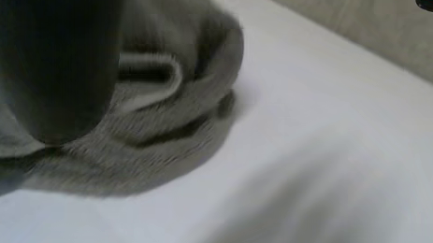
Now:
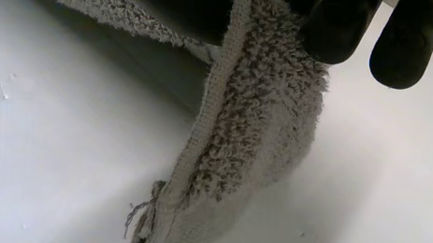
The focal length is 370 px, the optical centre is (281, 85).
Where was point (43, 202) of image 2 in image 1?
out of view
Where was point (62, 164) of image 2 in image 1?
out of view
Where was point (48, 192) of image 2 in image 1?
out of view
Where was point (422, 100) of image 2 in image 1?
out of view
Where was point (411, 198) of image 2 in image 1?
out of view
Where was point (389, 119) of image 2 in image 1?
[430, 228]
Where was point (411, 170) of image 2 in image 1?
out of view
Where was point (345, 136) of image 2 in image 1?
out of view
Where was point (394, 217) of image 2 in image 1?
out of view
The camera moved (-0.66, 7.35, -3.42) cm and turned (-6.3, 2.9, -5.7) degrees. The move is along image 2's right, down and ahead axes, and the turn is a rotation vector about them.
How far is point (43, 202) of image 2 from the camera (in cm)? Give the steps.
In image 1: out of view, so can't triangulate
Estimated depth ≈ 23.0 cm
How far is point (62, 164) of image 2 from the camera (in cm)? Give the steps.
In image 1: out of view, so can't triangulate
Estimated depth ≈ 24.9 cm
